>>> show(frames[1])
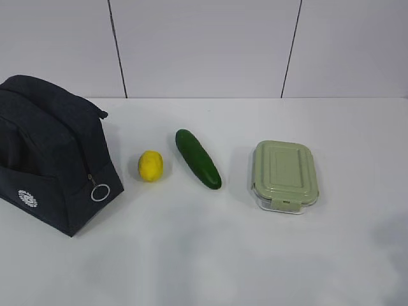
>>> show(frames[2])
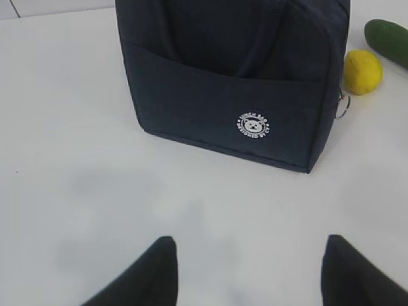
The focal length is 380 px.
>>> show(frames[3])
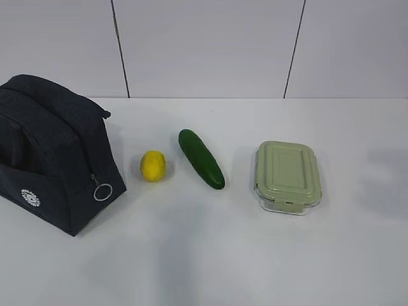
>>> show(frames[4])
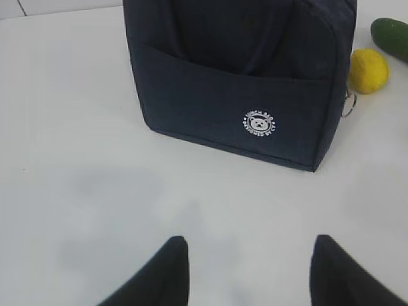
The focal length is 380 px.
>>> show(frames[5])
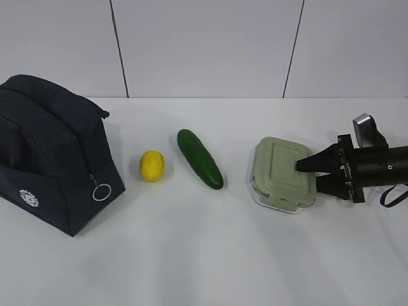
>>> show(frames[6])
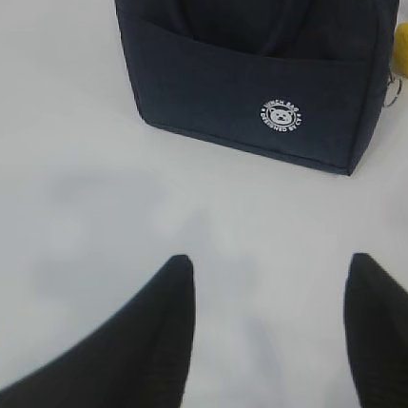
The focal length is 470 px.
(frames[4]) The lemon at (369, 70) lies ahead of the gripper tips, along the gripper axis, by 39.5 cm.
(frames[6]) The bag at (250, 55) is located 25.7 cm from the end effector's fingertips.
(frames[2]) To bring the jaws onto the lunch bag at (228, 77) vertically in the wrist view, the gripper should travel 2.1 cm up.
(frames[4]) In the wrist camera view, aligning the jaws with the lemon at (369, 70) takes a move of 15.7 cm to the right and 0.9 cm up.
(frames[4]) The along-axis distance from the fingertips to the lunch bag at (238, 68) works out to 25.8 cm.
